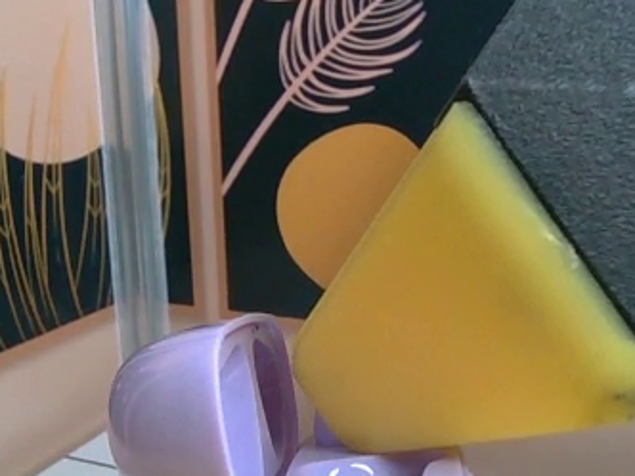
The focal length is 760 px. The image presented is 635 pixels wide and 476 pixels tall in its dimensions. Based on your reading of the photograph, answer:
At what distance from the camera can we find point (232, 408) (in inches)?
2.89

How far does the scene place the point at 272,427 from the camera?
8.4cm

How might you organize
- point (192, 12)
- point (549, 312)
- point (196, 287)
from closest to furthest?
point (549, 312)
point (192, 12)
point (196, 287)

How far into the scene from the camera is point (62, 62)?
0.756 meters

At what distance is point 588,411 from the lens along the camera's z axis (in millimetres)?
68

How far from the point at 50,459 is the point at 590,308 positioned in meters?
0.775

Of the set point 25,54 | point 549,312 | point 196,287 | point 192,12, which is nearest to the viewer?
point 549,312

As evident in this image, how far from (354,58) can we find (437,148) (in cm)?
67.4

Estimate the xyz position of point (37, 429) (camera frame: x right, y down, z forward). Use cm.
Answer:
(-27.3, 18.7, 74.8)

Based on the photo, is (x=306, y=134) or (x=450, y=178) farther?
(x=306, y=134)

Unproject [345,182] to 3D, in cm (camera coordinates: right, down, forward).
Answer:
(2.8, -5.4, 75.3)

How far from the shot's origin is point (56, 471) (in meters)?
0.707

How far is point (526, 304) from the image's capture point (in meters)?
0.069

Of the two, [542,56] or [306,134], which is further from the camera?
[306,134]

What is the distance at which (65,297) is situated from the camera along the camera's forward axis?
77.9 cm

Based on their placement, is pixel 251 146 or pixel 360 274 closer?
pixel 360 274

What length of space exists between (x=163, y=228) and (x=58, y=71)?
0.195 meters

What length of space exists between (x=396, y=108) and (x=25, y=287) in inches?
15.23

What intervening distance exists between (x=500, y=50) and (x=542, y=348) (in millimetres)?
28

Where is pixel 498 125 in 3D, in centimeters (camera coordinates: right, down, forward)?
(1.6, -1.0, 6.8)

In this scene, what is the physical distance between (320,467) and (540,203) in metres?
0.035

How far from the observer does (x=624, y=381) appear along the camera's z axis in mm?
66

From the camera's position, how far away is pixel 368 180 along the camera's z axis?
2.437 feet
